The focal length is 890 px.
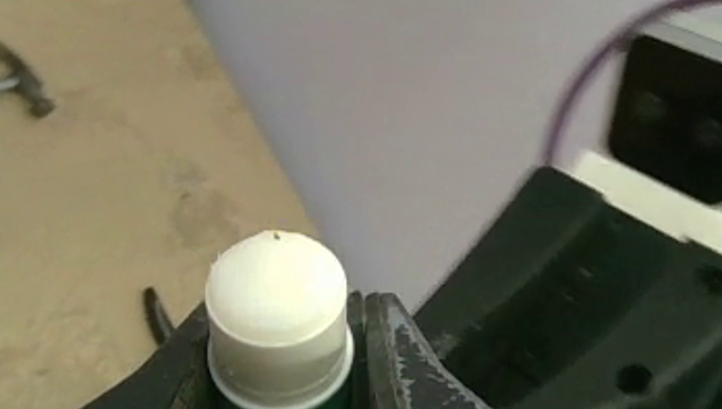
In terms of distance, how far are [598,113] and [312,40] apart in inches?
11.83

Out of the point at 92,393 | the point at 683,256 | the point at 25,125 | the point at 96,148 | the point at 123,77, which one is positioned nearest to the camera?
the point at 683,256

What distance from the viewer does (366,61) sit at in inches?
34.66

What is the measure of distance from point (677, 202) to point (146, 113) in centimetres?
61.4

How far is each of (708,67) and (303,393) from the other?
16.1cm

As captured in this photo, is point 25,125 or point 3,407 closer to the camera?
point 3,407

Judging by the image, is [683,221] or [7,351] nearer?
[683,221]

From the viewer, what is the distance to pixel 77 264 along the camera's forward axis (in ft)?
2.132

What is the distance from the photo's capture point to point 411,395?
104mm

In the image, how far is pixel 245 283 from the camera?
110 millimetres

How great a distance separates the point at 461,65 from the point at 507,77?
0.047 meters

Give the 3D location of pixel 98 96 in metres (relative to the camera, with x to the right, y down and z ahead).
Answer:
(-0.222, -0.092, 0.749)

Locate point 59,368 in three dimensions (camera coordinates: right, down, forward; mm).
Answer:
(-202, 109, 598)

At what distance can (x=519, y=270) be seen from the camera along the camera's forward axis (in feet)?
0.735

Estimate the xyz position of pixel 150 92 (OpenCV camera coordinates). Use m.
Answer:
(-0.191, -0.102, 0.802)

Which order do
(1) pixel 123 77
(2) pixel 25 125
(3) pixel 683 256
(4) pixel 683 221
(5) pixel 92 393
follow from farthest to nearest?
(1) pixel 123 77, (2) pixel 25 125, (5) pixel 92 393, (4) pixel 683 221, (3) pixel 683 256

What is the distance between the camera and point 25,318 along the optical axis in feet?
1.956

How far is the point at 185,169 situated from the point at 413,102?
0.230 meters

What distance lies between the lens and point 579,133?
0.791 metres

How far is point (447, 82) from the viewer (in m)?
0.844

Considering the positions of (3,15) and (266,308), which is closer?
(266,308)

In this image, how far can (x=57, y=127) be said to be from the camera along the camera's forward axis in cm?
69.6

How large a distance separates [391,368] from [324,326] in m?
0.011
